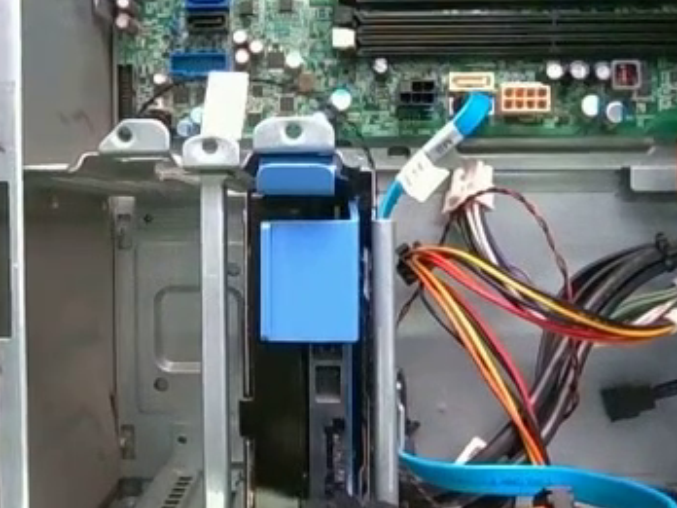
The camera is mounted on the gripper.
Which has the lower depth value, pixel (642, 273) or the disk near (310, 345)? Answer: disk near (310, 345)
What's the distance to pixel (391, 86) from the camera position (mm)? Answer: 303
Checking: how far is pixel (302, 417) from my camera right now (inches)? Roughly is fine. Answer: 7
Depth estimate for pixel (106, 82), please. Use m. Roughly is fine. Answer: 0.30
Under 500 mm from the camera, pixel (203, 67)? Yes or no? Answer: Yes.
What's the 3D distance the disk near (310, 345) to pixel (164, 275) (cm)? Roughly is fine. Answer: 16
